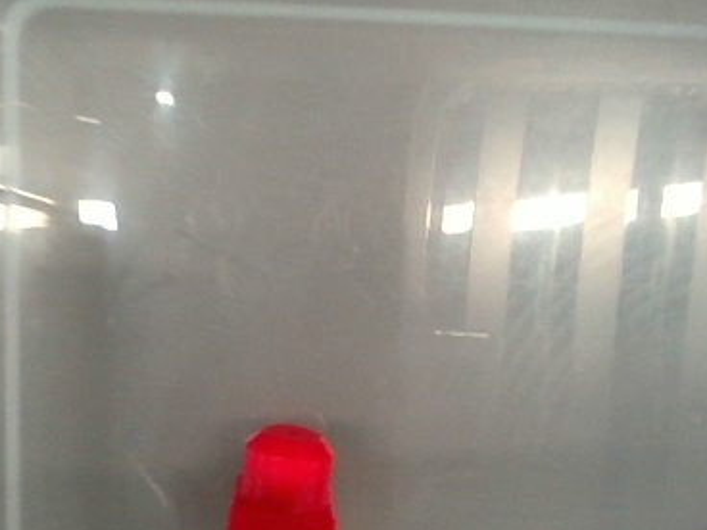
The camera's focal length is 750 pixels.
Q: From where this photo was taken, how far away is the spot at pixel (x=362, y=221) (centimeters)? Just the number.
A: 23.8
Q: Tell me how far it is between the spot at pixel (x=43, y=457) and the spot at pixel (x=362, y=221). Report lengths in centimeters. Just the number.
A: 12.9
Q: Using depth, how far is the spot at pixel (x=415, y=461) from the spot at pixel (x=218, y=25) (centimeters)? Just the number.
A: 15.2
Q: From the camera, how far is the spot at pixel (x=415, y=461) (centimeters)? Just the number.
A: 24.3
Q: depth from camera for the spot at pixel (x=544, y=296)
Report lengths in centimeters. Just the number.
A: 24.5
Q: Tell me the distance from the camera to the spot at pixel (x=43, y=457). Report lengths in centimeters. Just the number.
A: 23.3
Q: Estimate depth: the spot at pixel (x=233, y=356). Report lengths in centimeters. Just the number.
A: 23.6
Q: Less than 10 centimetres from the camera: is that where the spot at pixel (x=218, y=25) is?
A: no
